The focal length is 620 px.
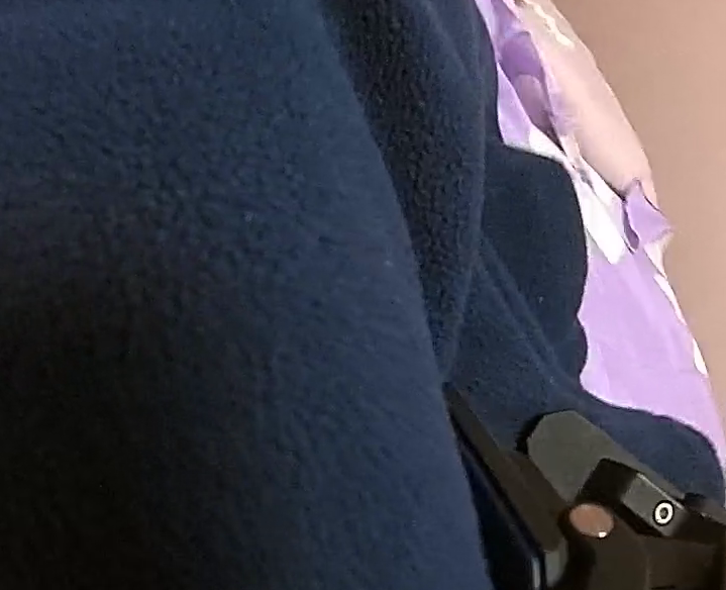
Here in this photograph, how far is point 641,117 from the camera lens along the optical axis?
1241 mm

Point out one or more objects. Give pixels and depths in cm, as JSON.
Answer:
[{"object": "blue fleece", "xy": [131, 193], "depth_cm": 5.6}]

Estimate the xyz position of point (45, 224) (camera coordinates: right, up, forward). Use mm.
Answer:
(-30, 7, 54)

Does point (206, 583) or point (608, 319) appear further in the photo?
point (608, 319)

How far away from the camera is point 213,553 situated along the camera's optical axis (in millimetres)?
53

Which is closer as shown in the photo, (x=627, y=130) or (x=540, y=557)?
(x=540, y=557)

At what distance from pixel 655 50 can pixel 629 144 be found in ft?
2.290

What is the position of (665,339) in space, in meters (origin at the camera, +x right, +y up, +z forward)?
(0.327, -0.054, 0.606)

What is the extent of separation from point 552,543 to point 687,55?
55.21 inches

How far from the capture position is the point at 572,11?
4.578 feet

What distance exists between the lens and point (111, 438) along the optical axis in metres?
0.053

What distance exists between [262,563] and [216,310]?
0.081 ft

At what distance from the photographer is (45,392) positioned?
0.174 ft

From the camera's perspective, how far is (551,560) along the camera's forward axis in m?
0.078

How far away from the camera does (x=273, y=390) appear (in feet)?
0.190

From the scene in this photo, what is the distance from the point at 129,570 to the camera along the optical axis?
5.1 centimetres

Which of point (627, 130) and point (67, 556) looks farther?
point (627, 130)

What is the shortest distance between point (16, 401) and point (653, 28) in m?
1.508
